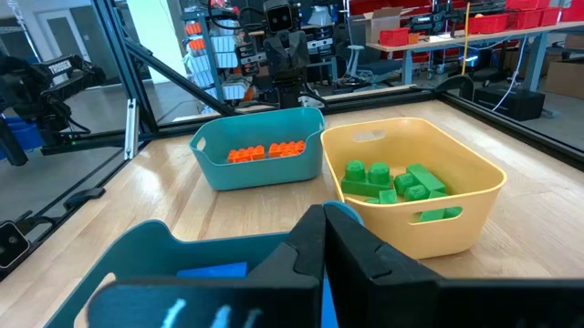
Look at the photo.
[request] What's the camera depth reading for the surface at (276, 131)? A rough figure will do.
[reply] about 0.53 m
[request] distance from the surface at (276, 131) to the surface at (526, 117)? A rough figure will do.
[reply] about 2.94 m
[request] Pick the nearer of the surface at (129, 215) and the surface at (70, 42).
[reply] the surface at (129, 215)
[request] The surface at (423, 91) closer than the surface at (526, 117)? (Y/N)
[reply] Y
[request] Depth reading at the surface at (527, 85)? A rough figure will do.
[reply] about 2.76 m
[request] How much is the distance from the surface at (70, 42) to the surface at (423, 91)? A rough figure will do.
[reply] about 5.45 m
